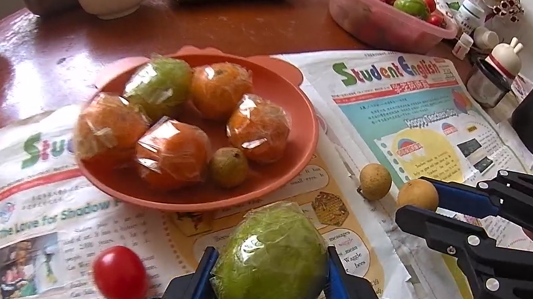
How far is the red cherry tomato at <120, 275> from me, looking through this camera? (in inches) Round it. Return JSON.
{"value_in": 4}
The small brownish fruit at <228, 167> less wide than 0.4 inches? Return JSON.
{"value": false}
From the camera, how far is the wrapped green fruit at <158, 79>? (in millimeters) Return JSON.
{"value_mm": 152}
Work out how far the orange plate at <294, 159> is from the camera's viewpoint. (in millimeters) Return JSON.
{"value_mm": 163}
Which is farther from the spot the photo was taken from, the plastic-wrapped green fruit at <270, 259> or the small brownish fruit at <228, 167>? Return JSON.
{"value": "small brownish fruit"}
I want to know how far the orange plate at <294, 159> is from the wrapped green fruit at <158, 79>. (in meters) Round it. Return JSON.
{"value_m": 0.10}
